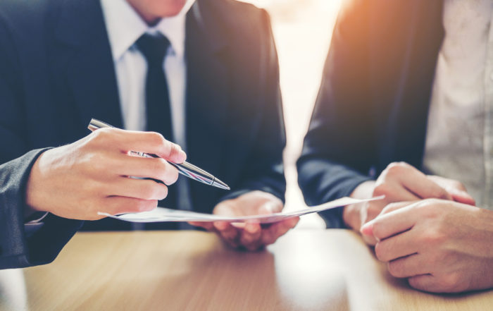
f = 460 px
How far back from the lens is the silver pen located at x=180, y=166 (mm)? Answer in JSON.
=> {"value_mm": 411}
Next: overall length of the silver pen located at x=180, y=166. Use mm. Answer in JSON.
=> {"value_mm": 139}
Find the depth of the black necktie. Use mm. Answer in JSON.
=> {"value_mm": 631}
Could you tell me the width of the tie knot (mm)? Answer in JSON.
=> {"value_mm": 41}
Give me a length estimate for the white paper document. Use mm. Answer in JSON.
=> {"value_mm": 256}
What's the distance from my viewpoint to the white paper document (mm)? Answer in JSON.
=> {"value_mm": 398}
